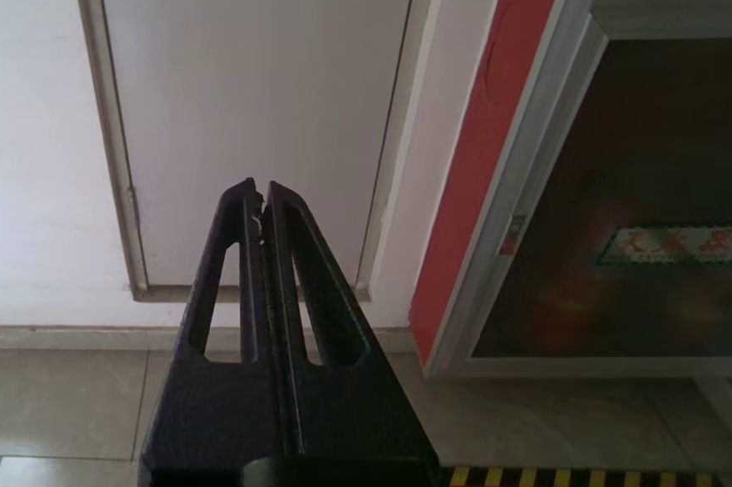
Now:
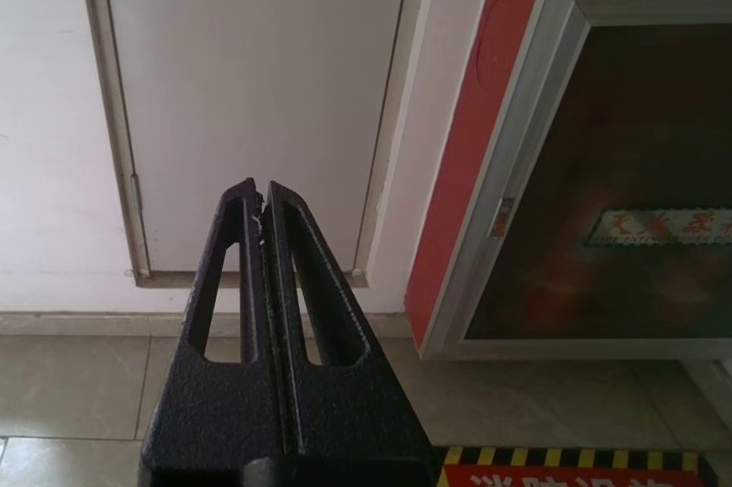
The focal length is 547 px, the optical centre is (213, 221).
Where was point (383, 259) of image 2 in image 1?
[387, 273]
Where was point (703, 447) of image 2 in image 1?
[717, 469]
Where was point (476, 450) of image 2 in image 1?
[483, 471]
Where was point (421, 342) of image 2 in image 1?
[426, 360]
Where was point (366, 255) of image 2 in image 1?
[370, 269]
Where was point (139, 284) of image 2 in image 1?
[136, 298]
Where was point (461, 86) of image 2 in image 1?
[469, 99]
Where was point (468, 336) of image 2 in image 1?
[475, 353]
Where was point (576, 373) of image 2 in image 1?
[585, 389]
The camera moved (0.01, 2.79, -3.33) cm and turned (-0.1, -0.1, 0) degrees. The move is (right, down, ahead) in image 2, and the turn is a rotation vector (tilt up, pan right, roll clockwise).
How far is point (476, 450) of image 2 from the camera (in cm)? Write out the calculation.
Match in image 1: (483, 471)
Lens distortion: small
With the camera's turn undone = (483, 471) rotated by (0.1, 0.1, 0) degrees = (484, 470)
Shift in y = 470 - 450 = 20 px
Pixels from centre = 470 - 221 = 249 px
Depth = (focal length · move down - pixels from centre · move ahead) / shift = (547 · 2.79 - 249 · (-3.33)) / 20 = (1526.13 - (-829.17)) / 20 = 2355.3 / 20 = 117.8 cm
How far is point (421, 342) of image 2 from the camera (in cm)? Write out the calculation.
Match in image 1: (426, 360)
Lens distortion: small
With the camera's turn undone = (426, 360) rotated by (0.1, 0.1, 0) degrees = (427, 359)
Shift in y = 359 - 342 = 17 px
Pixels from centre = 359 - 221 = 138 px
Depth = (focal length · move down - pixels from centre · move ahead) / shift = (547 · 2.79 - 138 · (-3.33)) / 17 = (1526.13 - (-459.54)) / 17 = 1985.67 / 17 = 116.8 cm
